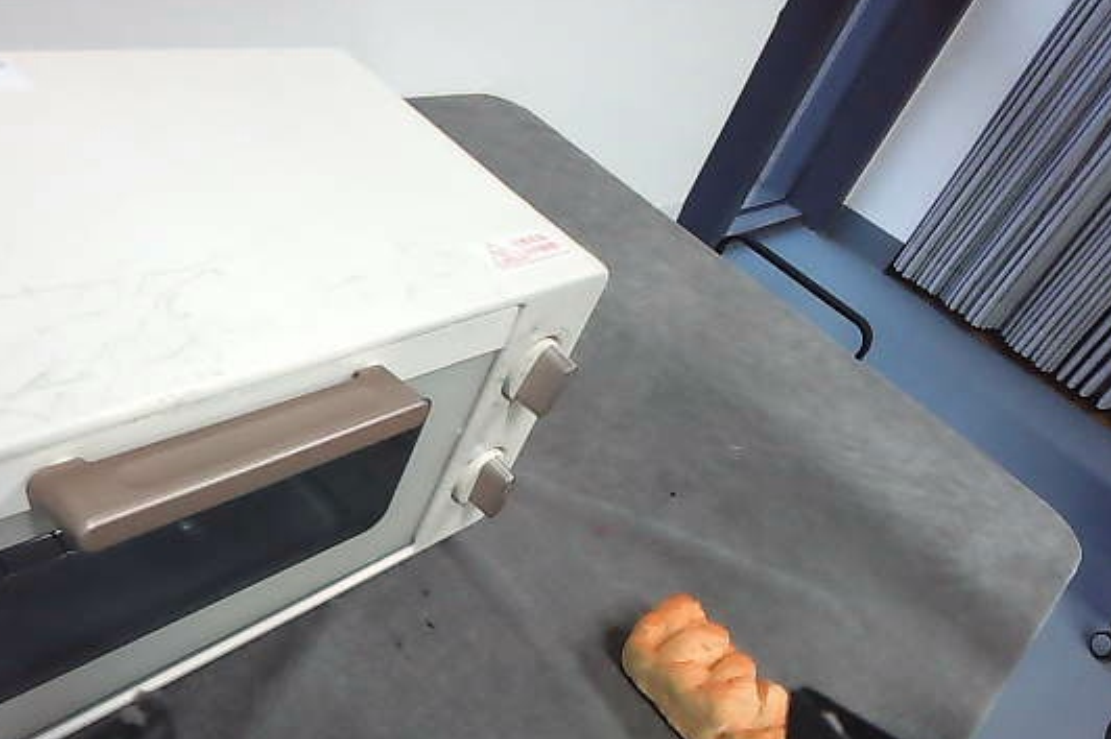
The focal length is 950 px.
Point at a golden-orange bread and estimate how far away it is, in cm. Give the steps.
Location: (729, 712)
Edge pixels: (672, 725), (746, 654)
Apparent size = √((746 - 672)² + (725 - 654)²) = 103 px
True size ≈ 5.6 cm
Distance = focal length × true size / apparent size = 950 × 5.6 / 103 = 51.7 cm
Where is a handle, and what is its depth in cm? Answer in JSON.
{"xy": [107, 502], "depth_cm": 26.3}
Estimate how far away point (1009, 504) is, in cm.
87.0
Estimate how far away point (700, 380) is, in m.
0.83
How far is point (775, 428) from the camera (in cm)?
81.5
